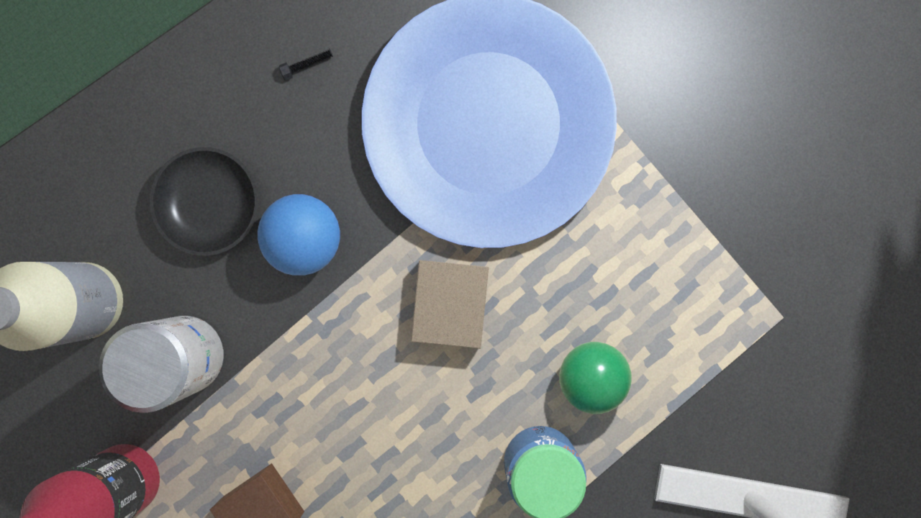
Please compute the straight-line distance between the spot at (394, 304) and the jar at (545, 473).
A: 19.7 centimetres
B: 36.3 centimetres
A
Please compute the straight-line distance between the plate at (488, 121) and the bolt at (300, 65).
A: 4.6 centimetres
B: 16.6 centimetres
C: 2.4 centimetres
D: 8.8 centimetres
B
Please compute the straight-line distance between the spot at (450, 180) and the ball at (595, 378).
A: 80.6 centimetres
B: 20.6 centimetres
C: 40.8 centimetres
D: 159.5 centimetres
B
Please compute the straight-line distance between the spot at (526, 123) and the spot at (209, 200).
A: 13.4 centimetres
B: 39.6 centimetres
C: 27.6 centimetres
D: 19.3 centimetres
C
Please compute the straight-line distance between the spot at (558, 142) and the spot at (501, 149).
A: 4.9 centimetres
B: 0.6 centimetres
C: 1.2 centimetres
D: 2.5 centimetres
A
From where this photo was taken, how far away is the plate at (488, 121)?
A: 88.0 centimetres
B: 195.5 centimetres
C: 131.1 centimetres
D: 59.0 centimetres
A
Checking: how far is the ball at (595, 378) from my camera right now?
A: 38.3 centimetres
B: 82.4 centimetres
C: 17.8 centimetres
D: 177.2 centimetres
B
What is the depth value of the jar at (545, 473)?
A: 119.4 centimetres
B: 78.7 centimetres
C: 51.9 centimetres
D: 181.0 centimetres
B
